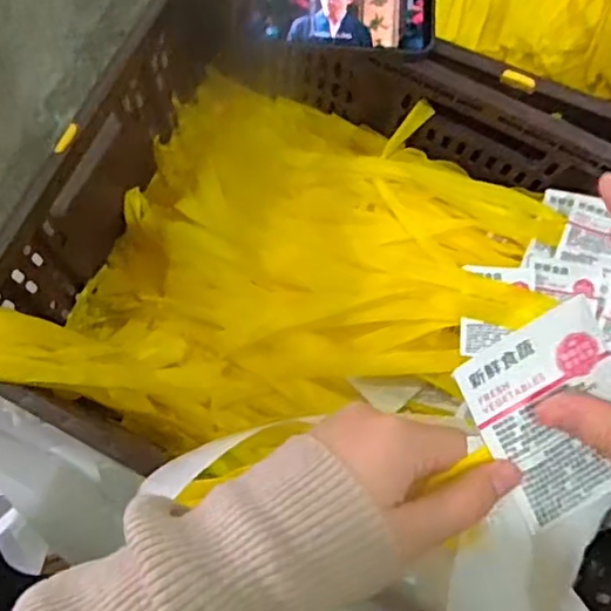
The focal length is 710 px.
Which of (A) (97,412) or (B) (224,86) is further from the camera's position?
(B) (224,86)

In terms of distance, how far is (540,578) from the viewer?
0.959 ft

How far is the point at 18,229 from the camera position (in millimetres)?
564

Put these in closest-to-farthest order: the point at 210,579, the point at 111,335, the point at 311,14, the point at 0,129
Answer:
the point at 210,579, the point at 311,14, the point at 111,335, the point at 0,129

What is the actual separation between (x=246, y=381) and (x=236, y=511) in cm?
41.5

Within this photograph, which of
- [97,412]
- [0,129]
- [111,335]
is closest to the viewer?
[97,412]

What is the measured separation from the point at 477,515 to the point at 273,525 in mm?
78

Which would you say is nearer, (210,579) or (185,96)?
(210,579)

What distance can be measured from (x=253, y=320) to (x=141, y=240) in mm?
160

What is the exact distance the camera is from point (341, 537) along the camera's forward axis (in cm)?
24.2

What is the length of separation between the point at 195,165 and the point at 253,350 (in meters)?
0.20

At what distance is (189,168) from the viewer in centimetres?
72.4

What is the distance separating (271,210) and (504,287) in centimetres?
22.2

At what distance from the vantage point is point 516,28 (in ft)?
2.74

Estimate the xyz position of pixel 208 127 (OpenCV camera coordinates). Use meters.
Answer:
(-0.100, -0.183, 0.730)

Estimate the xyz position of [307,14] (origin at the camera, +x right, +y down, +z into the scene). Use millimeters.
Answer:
(2, -235, 581)

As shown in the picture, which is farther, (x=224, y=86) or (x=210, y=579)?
(x=224, y=86)

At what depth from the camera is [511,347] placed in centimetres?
27.2

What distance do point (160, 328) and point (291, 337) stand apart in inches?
5.77

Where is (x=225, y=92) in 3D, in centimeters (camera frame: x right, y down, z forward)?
(-8.2, -21.9, 73.1)

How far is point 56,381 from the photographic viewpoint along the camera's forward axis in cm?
52.5

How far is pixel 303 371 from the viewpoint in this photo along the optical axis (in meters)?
0.65

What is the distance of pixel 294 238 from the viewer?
25.56 inches
